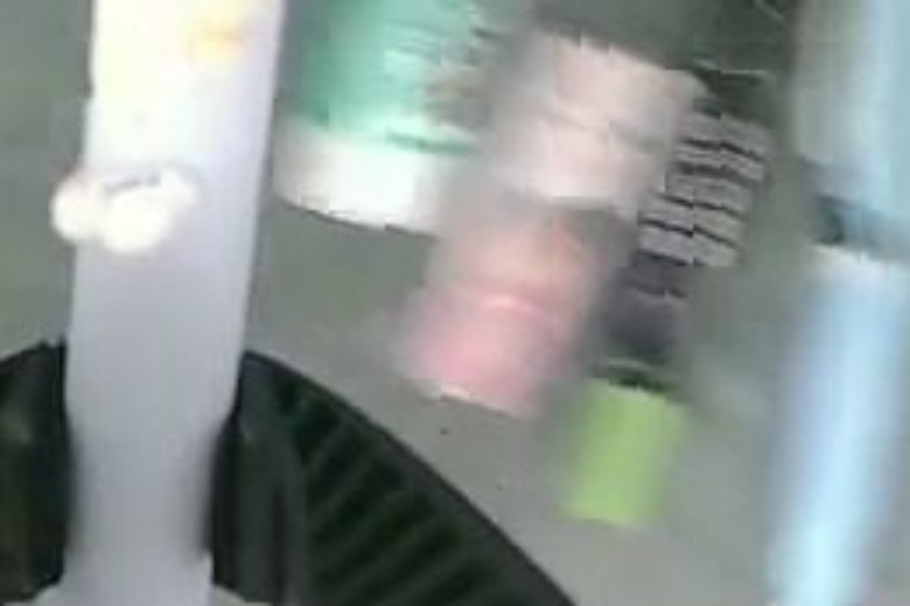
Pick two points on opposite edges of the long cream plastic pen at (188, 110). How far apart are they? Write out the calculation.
Physical size ≈ 1.3 cm
Edges: (90, 99), (271, 120)
Apparent size = √((271 - 90)² + (120 - 99)²) = 182 px
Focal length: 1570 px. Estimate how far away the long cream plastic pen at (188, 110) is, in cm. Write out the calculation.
Distance from the camera = focal length · physical size / apparent size = 1570 · 1.3 / 182 = 11.2 cm
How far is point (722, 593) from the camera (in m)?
0.279
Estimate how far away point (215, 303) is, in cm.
12.1
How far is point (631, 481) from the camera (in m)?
0.265
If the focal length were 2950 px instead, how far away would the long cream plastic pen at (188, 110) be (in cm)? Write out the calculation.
Distance from the camera = focal length · physical size / apparent size = 2950 · 1.3 / 182 = 21.1 cm
